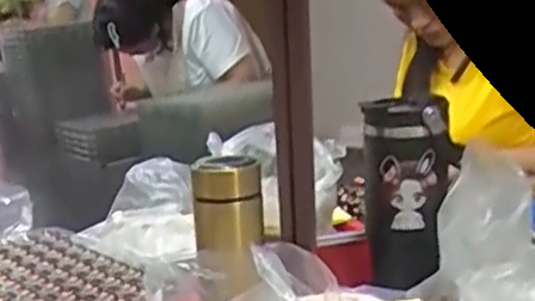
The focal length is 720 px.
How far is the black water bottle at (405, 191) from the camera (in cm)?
80.8
